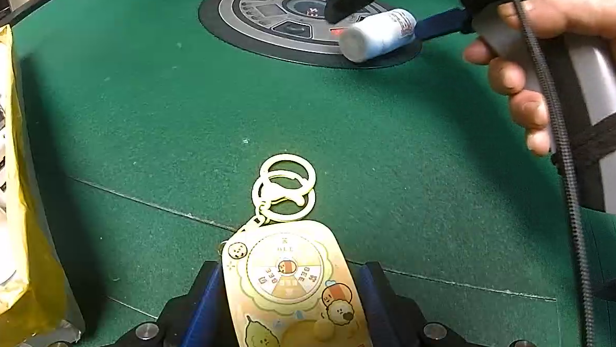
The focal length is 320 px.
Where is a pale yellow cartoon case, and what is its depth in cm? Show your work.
Position in the image: (290, 286)
Edge pixels: (227, 292), (343, 256)
Size in the image = sqrt((343 - 227)^2 + (292 - 256)^2) = 121 px
Actual size ≈ 4.4 cm
Depth = focal length * actual size / size in the image = 320 * 4.4 / 121 = 11.6 cm
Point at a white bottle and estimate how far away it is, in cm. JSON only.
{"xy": [382, 32], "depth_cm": 21.7}
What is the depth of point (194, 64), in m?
0.21
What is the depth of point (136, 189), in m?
0.14
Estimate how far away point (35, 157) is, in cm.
14.6
